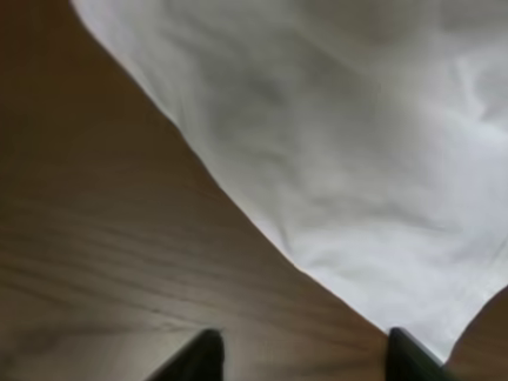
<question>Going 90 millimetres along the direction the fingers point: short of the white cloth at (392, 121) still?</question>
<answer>Yes.</answer>
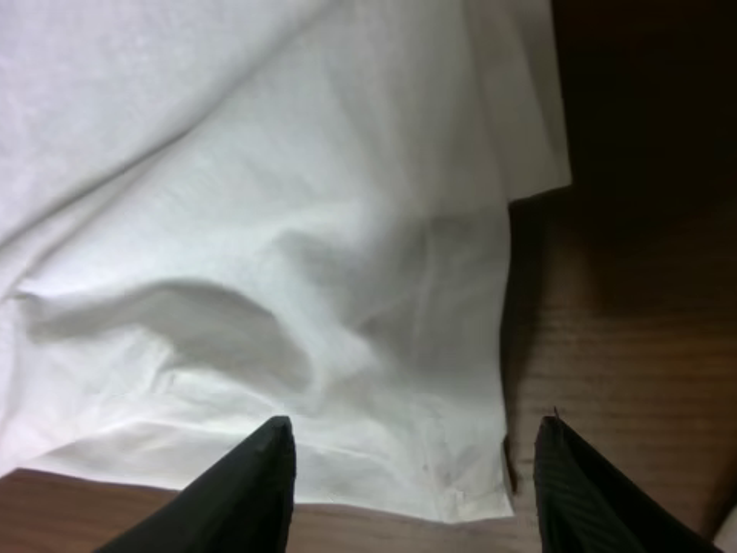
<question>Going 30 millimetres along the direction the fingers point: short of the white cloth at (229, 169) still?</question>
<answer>Yes.</answer>
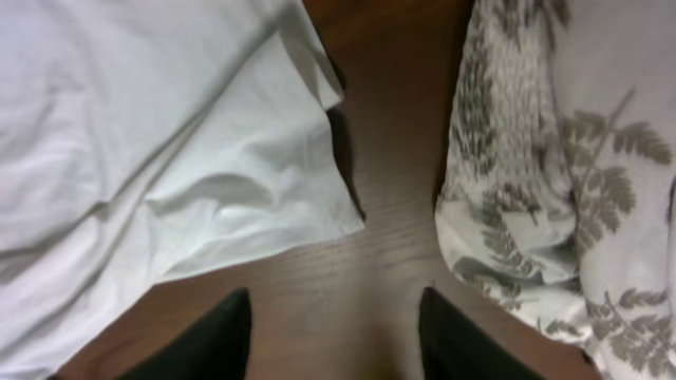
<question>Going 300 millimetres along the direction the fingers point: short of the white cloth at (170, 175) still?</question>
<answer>No.</answer>
